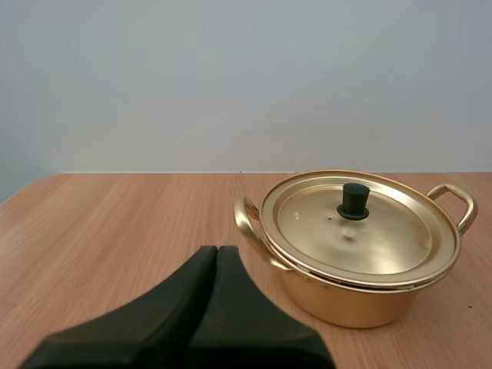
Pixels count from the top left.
**If the hand sits mid-frame, which side of it, right or left, has less room to spare because of the gold lid?**
right

**After spinning the image a half circle, would the black knob lie right or left of centre?**
left

**If this image were split down the middle into two tiles, which tile would hold the black knob, right or left?**
right

